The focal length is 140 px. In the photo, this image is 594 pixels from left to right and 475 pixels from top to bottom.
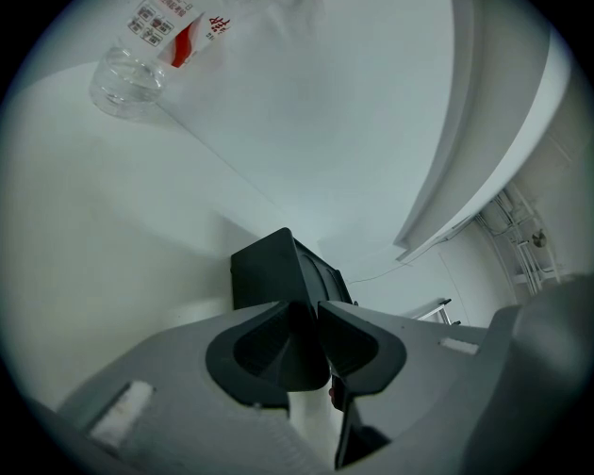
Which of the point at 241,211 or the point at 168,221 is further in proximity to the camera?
the point at 241,211

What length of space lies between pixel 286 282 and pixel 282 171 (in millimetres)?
243

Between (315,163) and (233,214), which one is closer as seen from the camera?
(233,214)

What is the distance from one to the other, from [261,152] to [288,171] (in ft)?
0.24

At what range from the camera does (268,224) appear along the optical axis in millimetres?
296

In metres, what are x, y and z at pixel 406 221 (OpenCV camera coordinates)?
(0.711, -0.098, 0.783)

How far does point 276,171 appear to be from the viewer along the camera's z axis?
27.7 cm

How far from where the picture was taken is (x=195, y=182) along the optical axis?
153 mm

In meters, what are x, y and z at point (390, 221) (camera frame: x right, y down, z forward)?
(0.522, -0.085, 0.704)

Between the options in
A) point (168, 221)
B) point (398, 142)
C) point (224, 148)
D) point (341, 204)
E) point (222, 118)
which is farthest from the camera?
point (341, 204)

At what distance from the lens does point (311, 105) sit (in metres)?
0.17

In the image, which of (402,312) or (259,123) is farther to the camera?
(402,312)

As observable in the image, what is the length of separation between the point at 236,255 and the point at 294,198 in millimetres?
260

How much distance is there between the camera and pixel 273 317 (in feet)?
0.27

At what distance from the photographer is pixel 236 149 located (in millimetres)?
211

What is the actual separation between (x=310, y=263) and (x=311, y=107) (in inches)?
9.26

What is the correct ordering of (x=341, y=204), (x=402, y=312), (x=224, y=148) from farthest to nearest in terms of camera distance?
1. (x=402, y=312)
2. (x=341, y=204)
3. (x=224, y=148)

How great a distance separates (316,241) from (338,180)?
35.0 cm

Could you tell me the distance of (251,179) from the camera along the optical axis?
280 millimetres

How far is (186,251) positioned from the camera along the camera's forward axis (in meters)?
0.12

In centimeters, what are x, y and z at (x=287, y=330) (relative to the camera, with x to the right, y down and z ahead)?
(-0.8, 7.2, 10.0)

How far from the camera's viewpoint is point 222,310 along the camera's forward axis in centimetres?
12.3

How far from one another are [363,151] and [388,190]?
0.795ft
